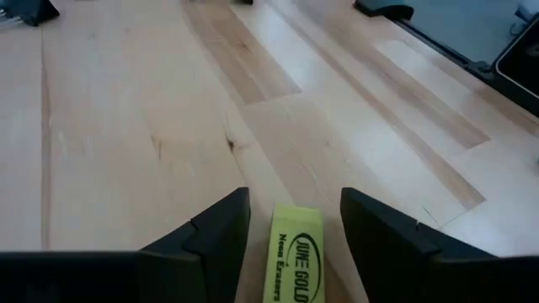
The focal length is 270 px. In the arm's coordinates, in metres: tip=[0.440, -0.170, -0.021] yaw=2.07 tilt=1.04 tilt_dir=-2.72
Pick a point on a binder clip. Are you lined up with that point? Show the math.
Binder clip: pixel (29, 16)
Spot straight below the gripper: (295, 204)
Offset right in the image ≈ -0.184 m
Offset up in the image ≈ 0.145 m
Image right, in the arm's axes = (cos(yaw), sin(yaw)) = (cos(2.07), sin(2.07)) = (-0.479, 0.878)
Image up, in the arm's axes = (-sin(yaw), cos(yaw)) = (-0.878, -0.479)
Move = offset right * image right + offset up * image up = -0.184 * (-0.479, 0.878) + 0.145 * (-0.878, -0.479) = (-0.039, -0.231) m
Target = tip + move = (0.440, -0.170) + (-0.039, -0.231) = (0.401, -0.401) m
Length of the move = sqrt((-0.039)^2 + (-0.231)^2) = 0.234 m
Lined up (within 0.02 m)? 0.234 >= 0.02, so no
